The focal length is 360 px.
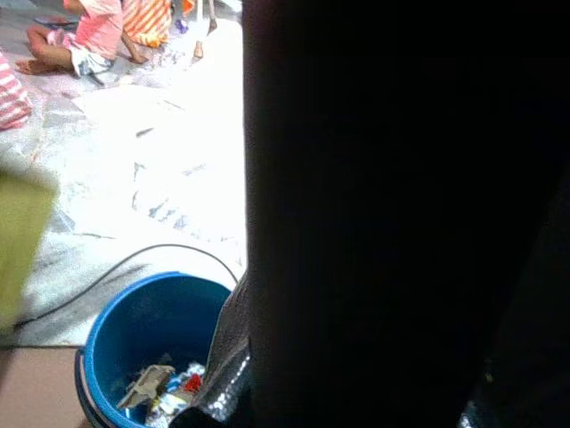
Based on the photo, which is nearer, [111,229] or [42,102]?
[111,229]

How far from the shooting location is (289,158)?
0.06 meters

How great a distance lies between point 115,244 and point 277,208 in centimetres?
101.4

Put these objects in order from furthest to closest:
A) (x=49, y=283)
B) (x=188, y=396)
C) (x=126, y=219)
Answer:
1. (x=126, y=219)
2. (x=49, y=283)
3. (x=188, y=396)

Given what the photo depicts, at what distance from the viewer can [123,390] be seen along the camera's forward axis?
0.62 m

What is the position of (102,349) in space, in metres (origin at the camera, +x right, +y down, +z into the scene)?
(-0.278, 0.217, 0.557)

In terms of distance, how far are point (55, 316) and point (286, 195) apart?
37.00 inches

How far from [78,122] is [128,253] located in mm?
660

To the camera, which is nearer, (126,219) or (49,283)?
(49,283)

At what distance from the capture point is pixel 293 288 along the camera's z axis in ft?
0.22

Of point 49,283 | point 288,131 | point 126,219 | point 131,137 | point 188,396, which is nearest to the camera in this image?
point 288,131

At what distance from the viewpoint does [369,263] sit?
6.3cm

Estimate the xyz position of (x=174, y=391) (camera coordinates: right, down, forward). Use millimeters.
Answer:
(-207, 346, 683)

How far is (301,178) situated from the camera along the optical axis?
63 millimetres

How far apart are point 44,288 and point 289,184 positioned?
984 millimetres

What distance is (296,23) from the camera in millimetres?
56

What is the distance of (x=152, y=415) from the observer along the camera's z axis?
2.088ft

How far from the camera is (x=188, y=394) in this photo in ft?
2.26

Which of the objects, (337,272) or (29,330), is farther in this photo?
(29,330)

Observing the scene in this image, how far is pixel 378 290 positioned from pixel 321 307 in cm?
1.1

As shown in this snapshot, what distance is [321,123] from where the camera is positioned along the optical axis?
6.0 centimetres

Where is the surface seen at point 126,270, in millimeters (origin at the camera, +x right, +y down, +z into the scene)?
(-402, 157, 924)

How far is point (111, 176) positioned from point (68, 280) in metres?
0.40
